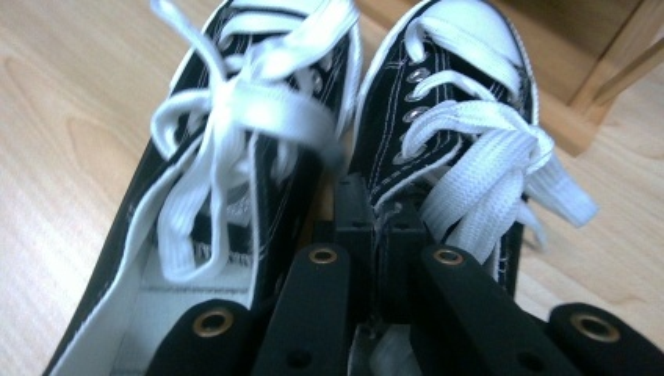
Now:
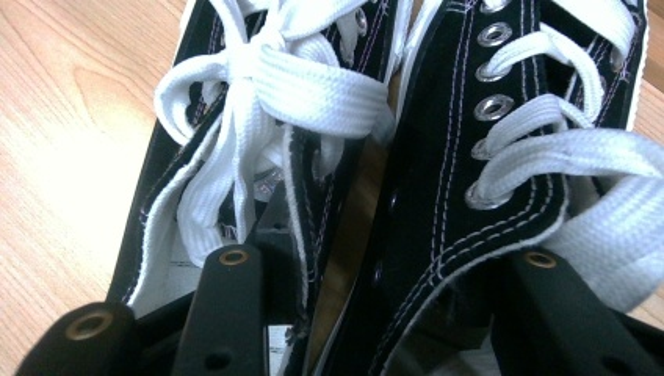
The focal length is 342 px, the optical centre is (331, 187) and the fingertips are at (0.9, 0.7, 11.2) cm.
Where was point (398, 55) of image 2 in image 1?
[349, 111]
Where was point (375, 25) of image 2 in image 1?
[330, 84]
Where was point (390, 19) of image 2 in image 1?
[343, 82]
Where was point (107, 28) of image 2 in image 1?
[103, 88]
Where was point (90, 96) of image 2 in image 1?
[79, 142]
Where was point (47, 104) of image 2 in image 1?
[38, 147]
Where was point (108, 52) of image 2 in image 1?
[102, 106]
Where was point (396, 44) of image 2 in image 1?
[347, 102]
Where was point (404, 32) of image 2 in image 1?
[354, 91]
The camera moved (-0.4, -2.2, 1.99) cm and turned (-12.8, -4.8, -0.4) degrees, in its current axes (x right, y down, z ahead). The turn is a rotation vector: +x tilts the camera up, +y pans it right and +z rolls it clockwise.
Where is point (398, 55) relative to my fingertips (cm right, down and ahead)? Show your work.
Match in image 1: (349, 111)
Lens distortion: small
Corrected for the turn = (349, 111) rotated by (12.8, 4.8, 0.4) degrees = (382, 24)
Disparity in y = 24 - 55 = -31 px
Pixels from centre = 24 - 187 = -163 px
Depth = (focal length * move down - pixels from centre * move ahead) / disparity = (342 * (-2.2) - (-163) * 1.99) / (-31) = (-752.4 - (-324.37)) / (-31) = -428.03 / (-31) = 13.8 cm
Right of the camera = (x - centre x) * depth / focal length = (398 - 331) * 13.8 / 342 = 2.7 cm
Down from the camera = (y - centre y) * depth / focal length = (55 - 187) * 13.8 / 342 = -5.3 cm
From the fingertips = (right, down, depth) - fingertips = (2.7, -5.3, 13.8) - (0.9, 0.7, 11.2) = (1.8, -6.0, 2.6) cm
Between the fingers? no
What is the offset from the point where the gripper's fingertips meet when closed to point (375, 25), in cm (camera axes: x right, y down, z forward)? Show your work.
Match in image 1: (330, 84)
Lens distortion: small
Corrected for the turn = (330, 84) rotated by (12.8, 4.8, 0.4) degrees = (361, -7)
Disparity in y = -7 - 25 = -32 px
Pixels from centre = -7 - 187 = -194 px
Depth = (focal length * move down - pixels from centre * move ahead) / disparity = (342 * (-2.2) - (-194) * 1.99) / (-32) = (-752.4 - (-386.06)) / (-32) = -366.34 / (-32) = 11.4 cm
Right of the camera = (x - centre x) * depth / focal length = (375 - 331) * 11.4 / 342 = 1.5 cm
Down from the camera = (y - centre y) * depth / focal length = (25 - 187) * 11.4 / 342 = -5.4 cm
From the fingertips = (right, down, depth) - fingertips = (1.5, -5.4, 11.4) - (0.9, 0.7, 11.2) = (0.6, -6.1, 0.2) cm
Between the fingers? no
